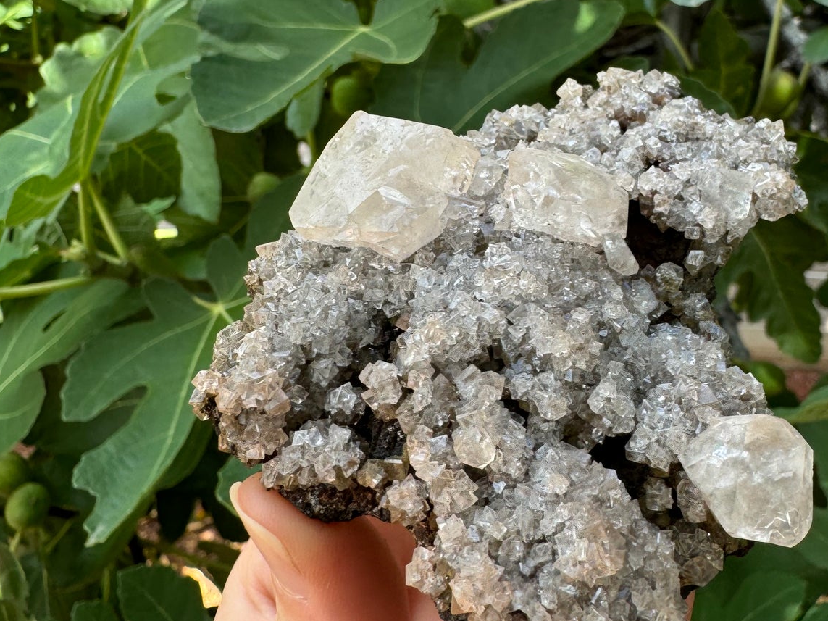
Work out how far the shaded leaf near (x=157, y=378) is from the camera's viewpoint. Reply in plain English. Estimated at 452 mm.
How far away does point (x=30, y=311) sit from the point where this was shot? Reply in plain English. Looks like 485 mm.
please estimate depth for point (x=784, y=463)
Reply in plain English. I'd estimate 275 mm.
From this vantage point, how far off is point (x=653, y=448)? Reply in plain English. Its depth is about 285 mm.
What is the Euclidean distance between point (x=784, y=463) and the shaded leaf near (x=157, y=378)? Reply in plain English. Around 234 mm, point to point.
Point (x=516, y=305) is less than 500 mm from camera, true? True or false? True
